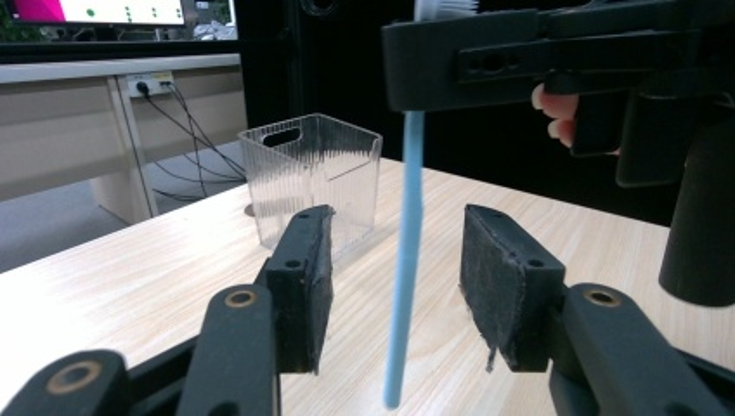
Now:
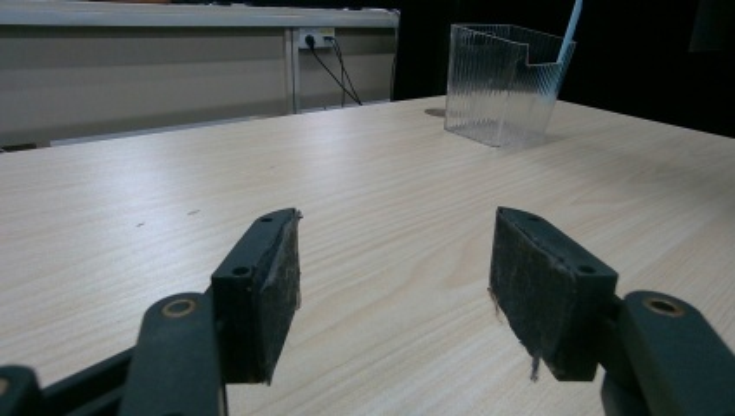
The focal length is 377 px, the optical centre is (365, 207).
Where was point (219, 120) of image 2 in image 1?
[34, 193]
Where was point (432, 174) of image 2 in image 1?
hidden
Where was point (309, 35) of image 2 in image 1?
[140, 82]
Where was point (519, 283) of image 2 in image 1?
on the gripper
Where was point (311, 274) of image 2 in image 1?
out of view
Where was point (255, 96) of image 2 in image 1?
[82, 158]
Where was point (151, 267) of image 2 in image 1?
out of view
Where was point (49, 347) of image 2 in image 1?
out of view
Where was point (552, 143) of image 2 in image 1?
[381, 240]
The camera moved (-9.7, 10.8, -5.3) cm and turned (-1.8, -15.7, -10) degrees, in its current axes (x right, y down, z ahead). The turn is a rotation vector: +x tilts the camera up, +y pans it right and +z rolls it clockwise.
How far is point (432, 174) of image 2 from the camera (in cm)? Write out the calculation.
In image 1: hidden, so can't triangulate
Estimated depth ≈ 33.5 cm
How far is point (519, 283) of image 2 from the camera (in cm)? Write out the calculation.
In image 1: it moves with the camera, so can't triangulate
Estimated depth ≈ 8.6 cm
